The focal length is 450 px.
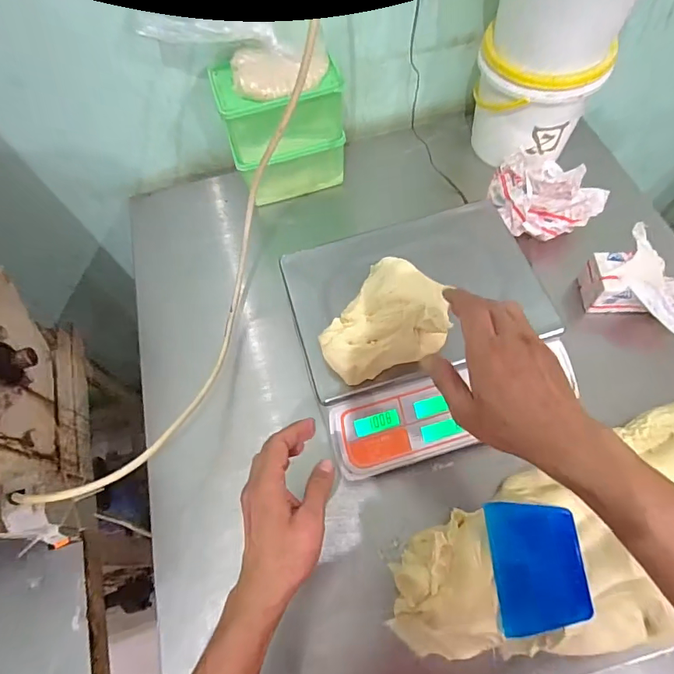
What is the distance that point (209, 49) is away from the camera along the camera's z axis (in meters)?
0.705

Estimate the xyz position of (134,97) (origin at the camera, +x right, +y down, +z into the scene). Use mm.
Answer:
(-336, -397, 747)

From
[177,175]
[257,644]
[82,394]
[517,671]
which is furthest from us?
[177,175]

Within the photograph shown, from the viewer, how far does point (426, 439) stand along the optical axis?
0.570 m

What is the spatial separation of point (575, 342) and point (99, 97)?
871 mm

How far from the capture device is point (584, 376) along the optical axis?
722 millimetres

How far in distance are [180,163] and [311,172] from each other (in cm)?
25.8

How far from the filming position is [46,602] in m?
0.623

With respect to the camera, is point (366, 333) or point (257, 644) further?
point (366, 333)

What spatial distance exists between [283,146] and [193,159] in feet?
0.712

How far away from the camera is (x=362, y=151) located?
33.81 inches

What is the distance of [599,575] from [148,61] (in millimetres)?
920

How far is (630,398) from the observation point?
689 millimetres

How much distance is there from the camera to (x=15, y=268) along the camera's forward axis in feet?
2.814

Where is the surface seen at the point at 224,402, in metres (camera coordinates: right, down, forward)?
(-0.178, 0.104, 0.715)

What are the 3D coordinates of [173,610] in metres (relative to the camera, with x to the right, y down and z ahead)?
(-0.208, 0.348, 0.574)

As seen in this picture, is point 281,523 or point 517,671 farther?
point 517,671

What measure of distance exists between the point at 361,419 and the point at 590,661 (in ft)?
1.188

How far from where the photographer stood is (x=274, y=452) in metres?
0.423

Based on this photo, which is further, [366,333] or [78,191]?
[78,191]

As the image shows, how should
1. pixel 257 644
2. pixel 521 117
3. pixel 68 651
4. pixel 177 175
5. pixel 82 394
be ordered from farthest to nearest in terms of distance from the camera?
1. pixel 177 175
2. pixel 82 394
3. pixel 521 117
4. pixel 68 651
5. pixel 257 644

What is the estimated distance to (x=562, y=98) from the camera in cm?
66.1

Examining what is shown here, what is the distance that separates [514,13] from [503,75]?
0.077 meters
